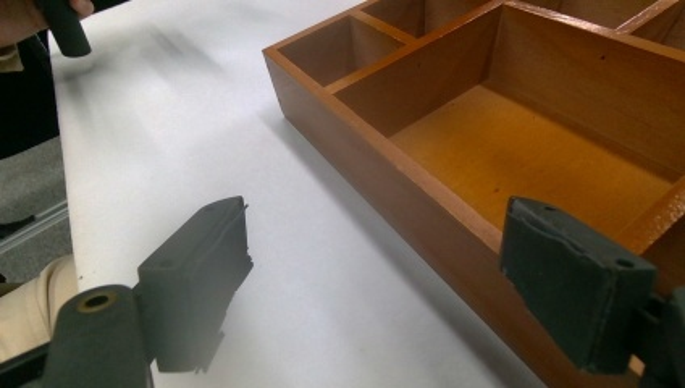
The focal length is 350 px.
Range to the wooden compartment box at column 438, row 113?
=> 0.219 meters
